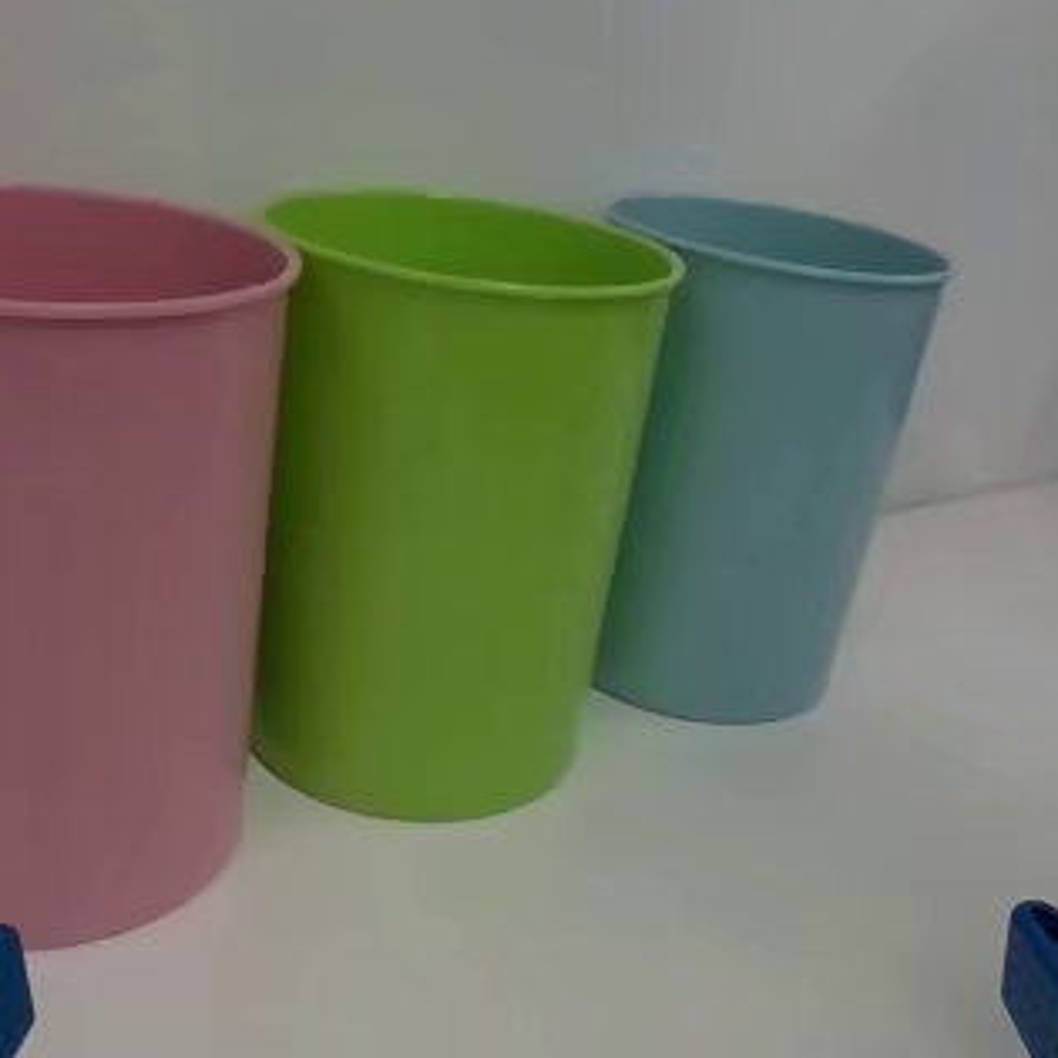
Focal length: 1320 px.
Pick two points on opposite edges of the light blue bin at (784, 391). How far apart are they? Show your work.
Actual size ≈ 26.1 cm
Opposite edges: (763, 719), (782, 208)
Size in the image = sqrt((782 - 763)^2 + (719 - 208)^2) = 511 px
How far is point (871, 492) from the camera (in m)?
0.611
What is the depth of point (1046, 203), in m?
0.892
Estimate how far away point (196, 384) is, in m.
0.385
